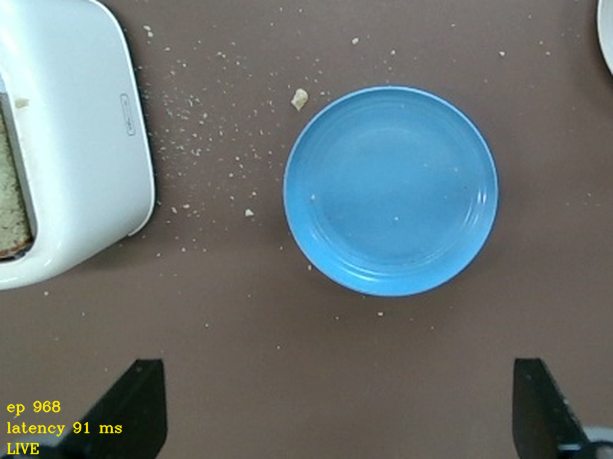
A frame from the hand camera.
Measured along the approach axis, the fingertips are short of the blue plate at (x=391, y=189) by 40.3 centimeters.
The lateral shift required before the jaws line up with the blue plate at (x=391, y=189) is 2.1 centimeters to the right.
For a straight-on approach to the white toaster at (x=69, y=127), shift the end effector 21.6 centimeters to the left and 5.4 centimeters up.
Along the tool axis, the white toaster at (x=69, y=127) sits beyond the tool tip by 27.1 centimeters.
